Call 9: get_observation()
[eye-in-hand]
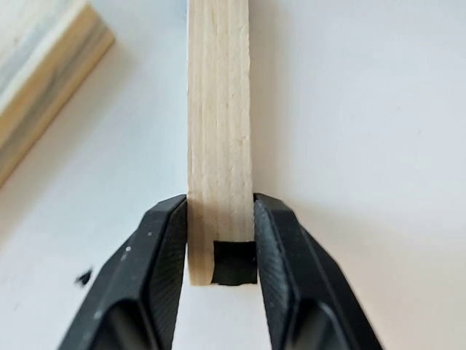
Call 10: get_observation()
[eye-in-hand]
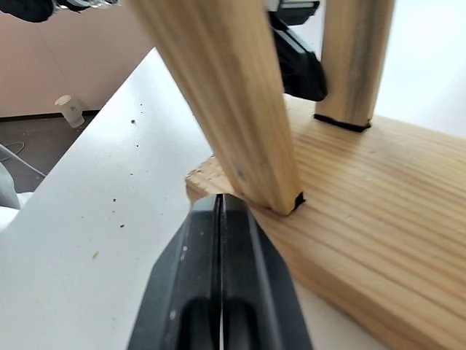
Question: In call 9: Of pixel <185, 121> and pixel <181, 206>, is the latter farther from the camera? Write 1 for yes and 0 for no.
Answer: 0

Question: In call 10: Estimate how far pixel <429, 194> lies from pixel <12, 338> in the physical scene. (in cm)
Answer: 23.2

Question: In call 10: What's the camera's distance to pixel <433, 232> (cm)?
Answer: 9.9

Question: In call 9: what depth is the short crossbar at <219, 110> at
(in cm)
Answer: 9.6

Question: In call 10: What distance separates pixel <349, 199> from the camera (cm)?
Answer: 11.6

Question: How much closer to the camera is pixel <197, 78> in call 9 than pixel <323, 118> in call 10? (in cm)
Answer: 6.9

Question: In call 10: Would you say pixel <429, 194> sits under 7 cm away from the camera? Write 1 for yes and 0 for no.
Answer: 0

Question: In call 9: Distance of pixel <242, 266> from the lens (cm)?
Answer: 9.0

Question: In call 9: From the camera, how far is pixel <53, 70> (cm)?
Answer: 10.4

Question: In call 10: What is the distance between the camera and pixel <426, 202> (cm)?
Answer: 10.9

